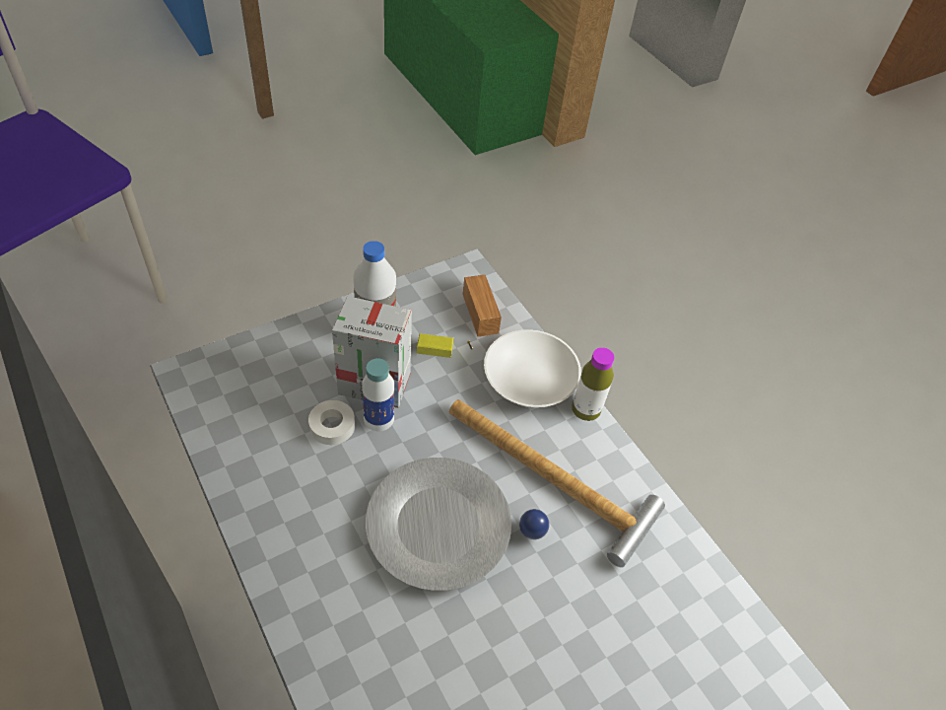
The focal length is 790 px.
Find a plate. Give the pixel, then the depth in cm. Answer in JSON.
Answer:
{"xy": [439, 524], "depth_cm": 105.3}

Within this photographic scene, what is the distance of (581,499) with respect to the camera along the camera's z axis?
1.076 metres

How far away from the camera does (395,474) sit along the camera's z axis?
42.59 inches

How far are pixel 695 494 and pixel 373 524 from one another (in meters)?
1.257

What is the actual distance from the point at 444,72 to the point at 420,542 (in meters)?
2.215

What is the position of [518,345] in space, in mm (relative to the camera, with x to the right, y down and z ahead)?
(72, -15, 1242)

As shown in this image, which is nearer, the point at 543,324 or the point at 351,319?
the point at 351,319

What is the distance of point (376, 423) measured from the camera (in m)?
1.126

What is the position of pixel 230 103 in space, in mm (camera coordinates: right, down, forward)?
(-911, -944, 2973)

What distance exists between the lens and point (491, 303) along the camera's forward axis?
1259 mm

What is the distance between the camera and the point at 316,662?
934mm

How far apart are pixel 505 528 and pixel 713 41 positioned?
8.912ft

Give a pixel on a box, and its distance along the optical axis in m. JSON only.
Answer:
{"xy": [370, 341], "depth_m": 1.063}

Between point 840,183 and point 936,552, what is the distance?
1.484 meters

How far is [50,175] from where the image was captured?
6.447 ft

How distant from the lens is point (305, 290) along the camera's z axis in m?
2.409

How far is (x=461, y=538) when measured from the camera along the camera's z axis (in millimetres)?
1042

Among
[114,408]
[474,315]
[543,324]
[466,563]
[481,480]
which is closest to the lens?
[466,563]

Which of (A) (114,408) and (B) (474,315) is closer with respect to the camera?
(B) (474,315)
